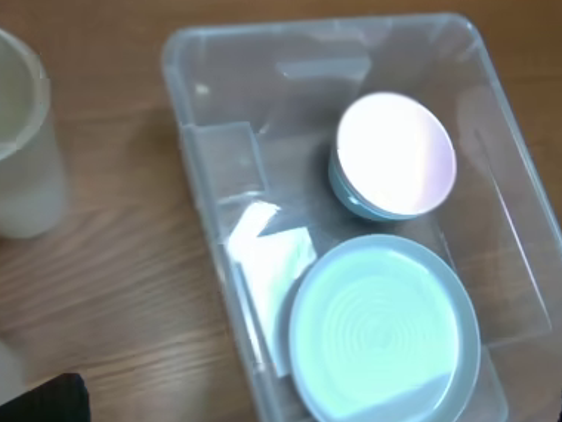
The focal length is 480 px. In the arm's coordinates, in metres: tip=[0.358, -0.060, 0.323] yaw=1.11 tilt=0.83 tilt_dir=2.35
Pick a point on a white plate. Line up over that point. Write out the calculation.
White plate: at (385, 344)
Where the gripper would land: (187, 385)
Offset right in the picture ≈ 0.172 m
Offset up in the picture ≈ 0.038 m
Picture right, in the arm's axes = (cos(yaw), sin(yaw)) = (cos(1.11), sin(1.11)) = (0.445, 0.896)
Picture up, in the arm's axes = (-sin(yaw), cos(yaw)) = (-0.896, 0.445)
Move = offset right × picture right + offset up × picture up = 0.172 × (0.445, 0.896) + 0.038 × (-0.896, 0.445) = (0.042, 0.171) m
Goal = tip + move = (0.358, -0.060) + (0.042, 0.171) = (0.400, 0.111) m
Distance to move = √(0.042² + 0.171²) = 0.176 m
Already lined up (within 0.02 m)? 0.176 ≥ 0.02, so no
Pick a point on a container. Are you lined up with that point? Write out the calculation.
Container: at (266, 80)
Where the gripper would land: (187, 385)
Offset right in the picture ≈ 0.035 m
Offset up in the picture ≈ 0.243 m
Picture right, in the arm's axes = (cos(yaw), sin(yaw)) = (cos(1.11), sin(1.11)) = (0.445, 0.896)
Picture up, in the arm's axes = (-sin(yaw), cos(yaw)) = (-0.896, 0.445)
Move = offset right × picture right + offset up × picture up = 0.035 × (0.445, 0.896) + 0.243 × (-0.896, 0.445) = (-0.202, 0.139) m
Goal = tip + move = (0.358, -0.060) + (-0.202, 0.139) = (0.156, 0.079) m
Distance to move = √((-0.202)² + 0.139²) = 0.245 m
Lined up (within 0.02 m)? 0.245 ≥ 0.02, so no
